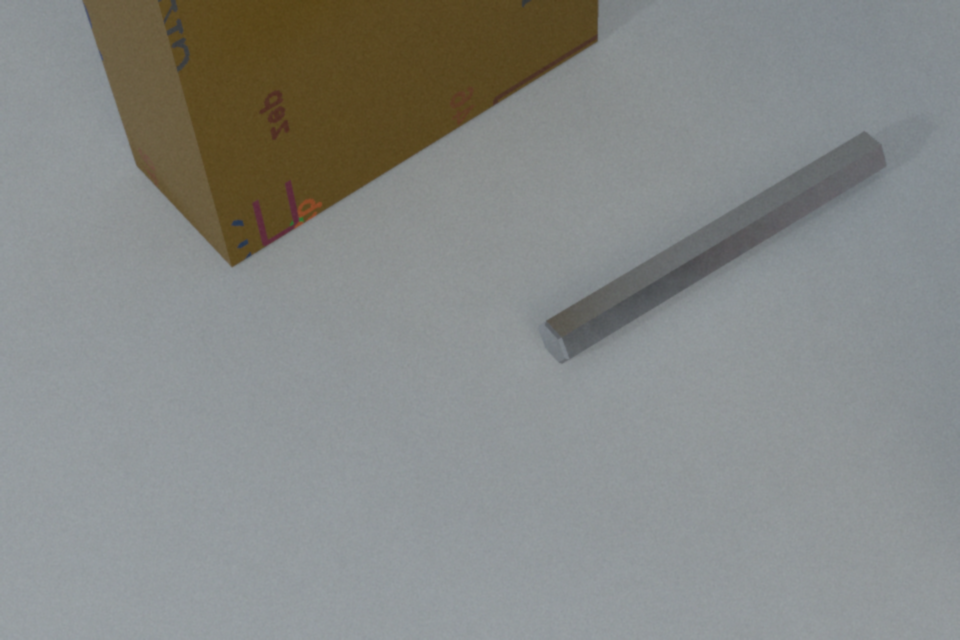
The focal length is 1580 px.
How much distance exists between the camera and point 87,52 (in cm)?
34.9

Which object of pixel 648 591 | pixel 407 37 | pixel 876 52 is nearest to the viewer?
pixel 648 591

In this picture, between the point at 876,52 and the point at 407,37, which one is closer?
the point at 407,37

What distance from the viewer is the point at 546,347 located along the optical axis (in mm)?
293

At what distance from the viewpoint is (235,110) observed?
0.282 metres

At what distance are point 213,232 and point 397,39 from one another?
0.169ft

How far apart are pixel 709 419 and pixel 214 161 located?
0.101 m

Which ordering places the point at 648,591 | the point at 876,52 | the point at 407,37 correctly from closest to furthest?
the point at 648,591, the point at 407,37, the point at 876,52

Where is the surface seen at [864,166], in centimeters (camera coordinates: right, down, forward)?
(7.5, -3.0, 30.9)

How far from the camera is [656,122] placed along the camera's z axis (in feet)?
1.075

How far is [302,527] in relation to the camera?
0.274 meters

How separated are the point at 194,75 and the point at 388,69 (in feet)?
0.149

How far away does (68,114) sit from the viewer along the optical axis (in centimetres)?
33.8

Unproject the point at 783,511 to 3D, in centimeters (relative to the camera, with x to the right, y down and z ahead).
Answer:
(5.2, 3.3, 27.1)

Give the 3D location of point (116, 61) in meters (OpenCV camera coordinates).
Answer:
(-0.068, -0.048, 0.294)

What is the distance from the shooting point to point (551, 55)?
33.4cm

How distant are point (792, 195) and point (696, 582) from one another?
0.269 ft

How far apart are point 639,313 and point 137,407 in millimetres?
94

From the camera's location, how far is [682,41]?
342mm

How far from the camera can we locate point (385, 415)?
0.287 m

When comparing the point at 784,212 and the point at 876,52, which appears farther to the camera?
the point at 876,52

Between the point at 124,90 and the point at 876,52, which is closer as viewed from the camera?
the point at 124,90
